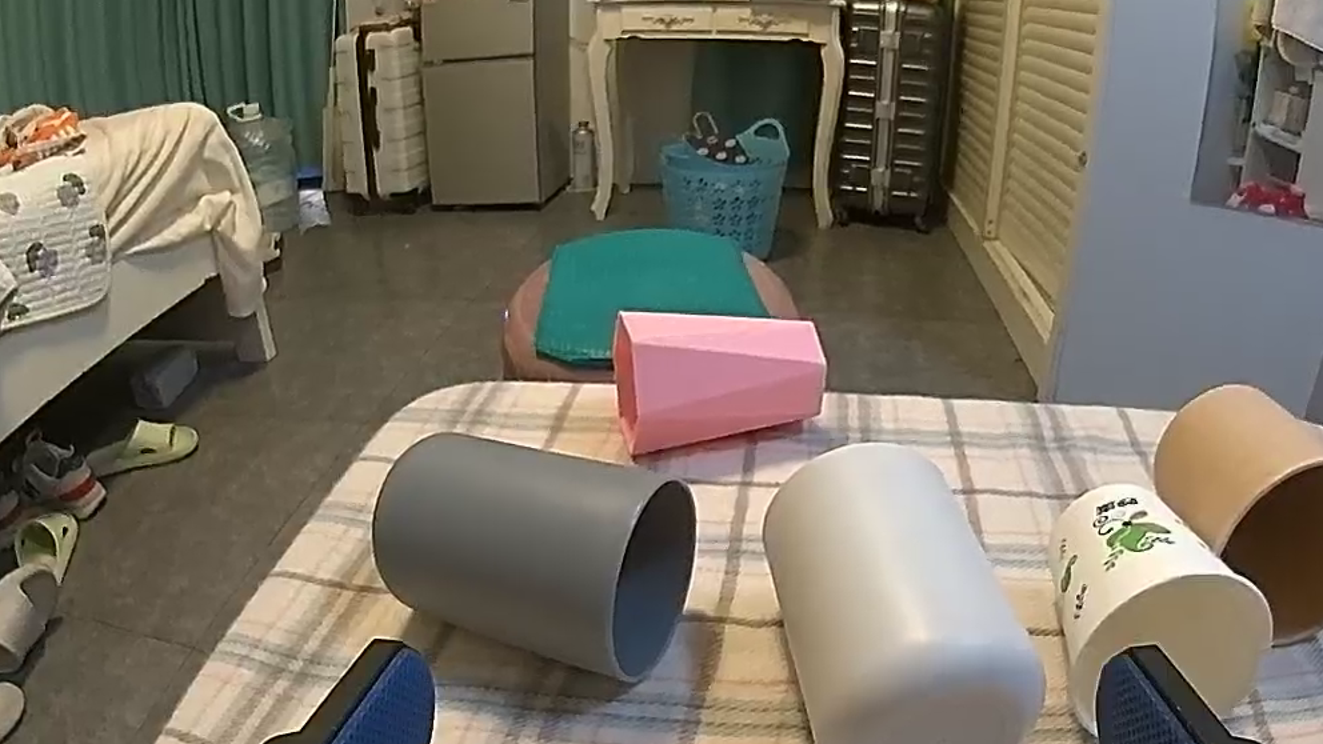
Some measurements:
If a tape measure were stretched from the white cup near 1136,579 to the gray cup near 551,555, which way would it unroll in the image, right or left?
Left
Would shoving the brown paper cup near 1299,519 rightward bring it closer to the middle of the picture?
No
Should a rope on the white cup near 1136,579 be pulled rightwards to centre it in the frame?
No
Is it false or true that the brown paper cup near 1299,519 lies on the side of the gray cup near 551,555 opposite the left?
True
